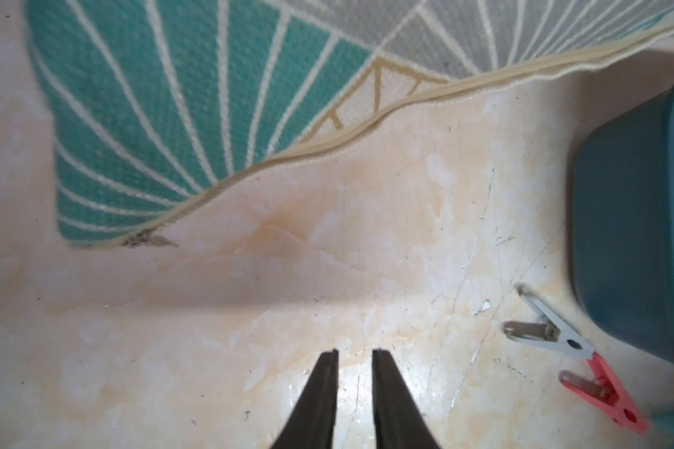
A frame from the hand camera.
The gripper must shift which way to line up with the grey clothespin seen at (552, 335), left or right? Right.
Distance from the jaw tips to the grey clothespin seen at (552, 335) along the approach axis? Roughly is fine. Roughly 2 in.
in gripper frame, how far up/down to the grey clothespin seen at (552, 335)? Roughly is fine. 2 in down.
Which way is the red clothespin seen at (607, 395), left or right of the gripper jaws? Right.
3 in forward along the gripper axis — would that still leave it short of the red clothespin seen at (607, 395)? Nope.
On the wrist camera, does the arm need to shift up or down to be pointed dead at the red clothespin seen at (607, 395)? Down.
